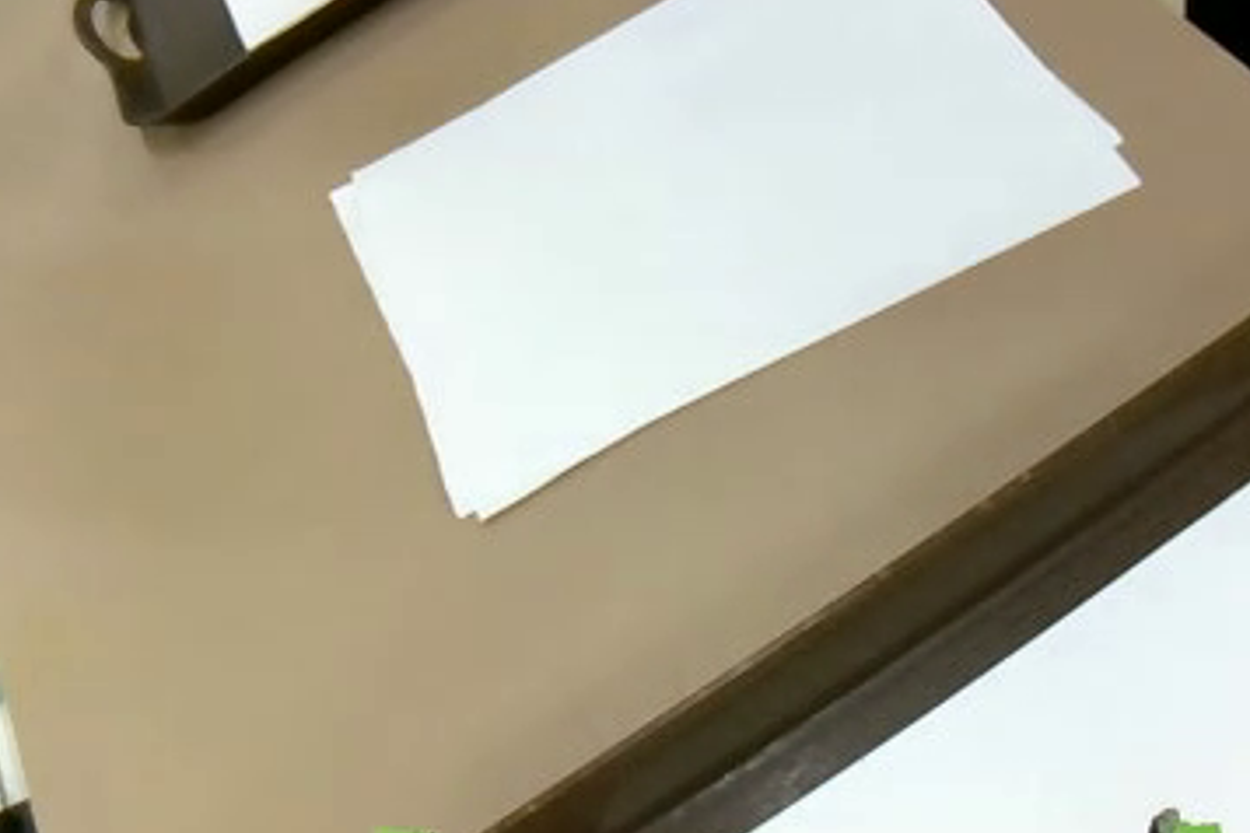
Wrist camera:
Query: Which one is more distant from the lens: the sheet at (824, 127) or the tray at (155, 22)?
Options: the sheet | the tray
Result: the tray
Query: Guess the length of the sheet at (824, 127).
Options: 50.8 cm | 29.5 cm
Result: 29.5 cm
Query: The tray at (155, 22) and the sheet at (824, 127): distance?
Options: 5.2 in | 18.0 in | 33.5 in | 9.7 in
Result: 18.0 in
